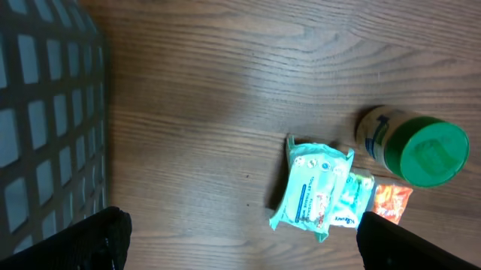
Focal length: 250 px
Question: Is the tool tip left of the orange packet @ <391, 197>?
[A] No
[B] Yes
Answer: [B]

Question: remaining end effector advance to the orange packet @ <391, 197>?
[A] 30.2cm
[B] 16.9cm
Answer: [B]

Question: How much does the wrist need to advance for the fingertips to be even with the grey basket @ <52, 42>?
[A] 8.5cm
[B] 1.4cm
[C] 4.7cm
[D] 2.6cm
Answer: [A]

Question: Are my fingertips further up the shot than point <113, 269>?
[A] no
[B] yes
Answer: [B]

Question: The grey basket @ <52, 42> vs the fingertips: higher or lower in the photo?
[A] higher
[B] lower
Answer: [A]

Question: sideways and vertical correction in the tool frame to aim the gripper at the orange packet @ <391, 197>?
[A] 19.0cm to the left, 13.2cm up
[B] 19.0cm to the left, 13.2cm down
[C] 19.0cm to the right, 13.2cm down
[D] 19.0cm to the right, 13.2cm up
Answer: [C]

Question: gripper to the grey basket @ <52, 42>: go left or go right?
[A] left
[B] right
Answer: [A]

